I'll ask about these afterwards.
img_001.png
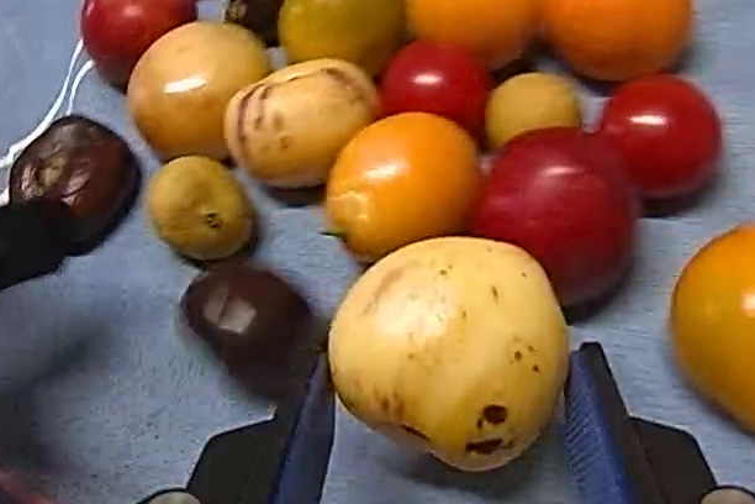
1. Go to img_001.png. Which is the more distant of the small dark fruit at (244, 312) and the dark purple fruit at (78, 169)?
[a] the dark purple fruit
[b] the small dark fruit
[a]
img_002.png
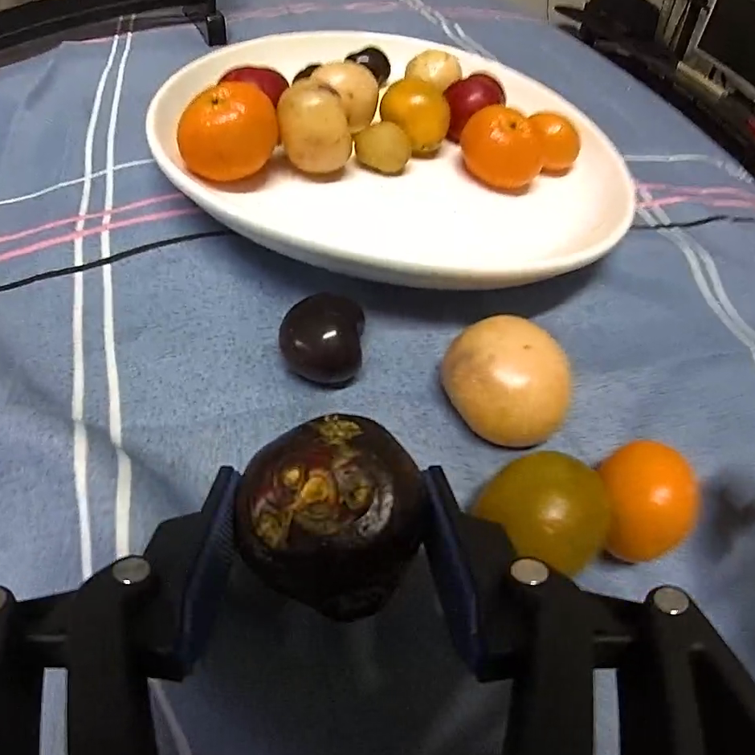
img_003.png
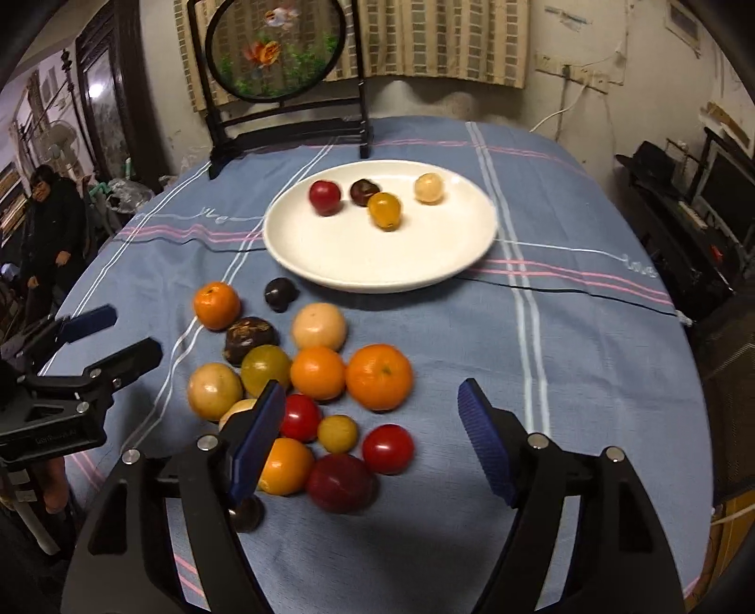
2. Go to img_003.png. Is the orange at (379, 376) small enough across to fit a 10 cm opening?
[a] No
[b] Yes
[b]
